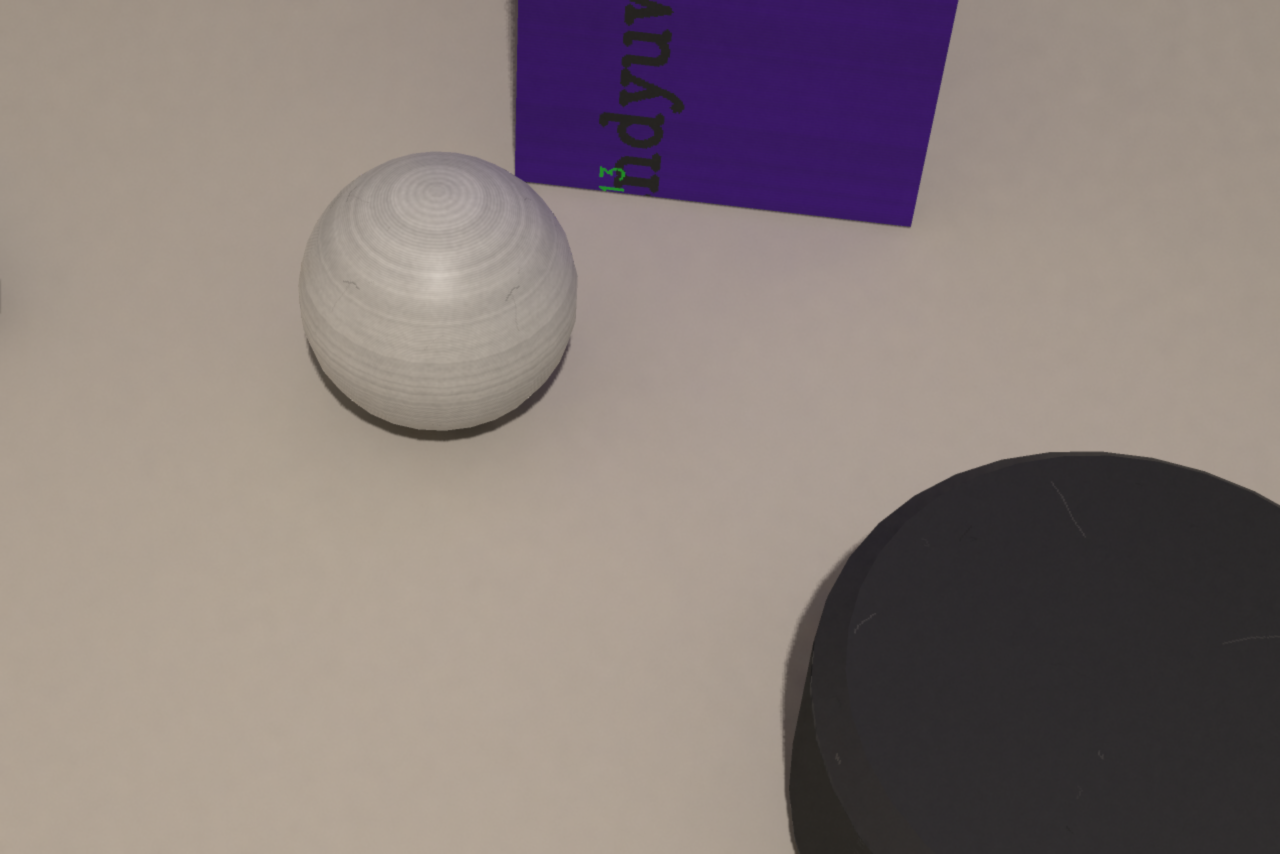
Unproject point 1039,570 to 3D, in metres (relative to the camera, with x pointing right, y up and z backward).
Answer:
(0.054, -0.019, -0.304)

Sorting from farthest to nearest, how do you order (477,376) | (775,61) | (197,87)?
(197,87)
(775,61)
(477,376)

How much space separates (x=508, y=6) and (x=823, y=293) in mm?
90

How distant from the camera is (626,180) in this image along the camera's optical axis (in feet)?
1.28

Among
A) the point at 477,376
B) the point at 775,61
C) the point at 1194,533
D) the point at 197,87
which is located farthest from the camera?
the point at 197,87

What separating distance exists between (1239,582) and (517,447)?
115 mm

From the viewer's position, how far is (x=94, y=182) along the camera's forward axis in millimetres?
390

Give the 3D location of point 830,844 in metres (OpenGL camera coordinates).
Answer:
(0.025, -0.054, -0.293)

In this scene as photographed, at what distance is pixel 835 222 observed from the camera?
1.292 ft

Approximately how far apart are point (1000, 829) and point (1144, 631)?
0.04 metres

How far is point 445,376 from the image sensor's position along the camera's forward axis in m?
0.33

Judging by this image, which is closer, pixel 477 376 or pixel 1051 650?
pixel 1051 650

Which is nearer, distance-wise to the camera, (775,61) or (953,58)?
(775,61)

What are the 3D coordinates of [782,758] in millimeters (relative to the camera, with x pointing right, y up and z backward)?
(20, -47, -324)

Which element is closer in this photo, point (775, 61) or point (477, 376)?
point (477, 376)

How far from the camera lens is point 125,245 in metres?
0.38

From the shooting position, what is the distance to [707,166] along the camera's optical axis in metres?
0.39

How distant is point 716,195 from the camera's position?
0.39 meters

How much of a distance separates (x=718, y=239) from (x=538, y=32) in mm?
49

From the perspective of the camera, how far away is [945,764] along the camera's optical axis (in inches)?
11.17

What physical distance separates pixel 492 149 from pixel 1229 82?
0.14 meters

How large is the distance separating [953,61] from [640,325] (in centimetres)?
9.1

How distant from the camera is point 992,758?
28.5 centimetres
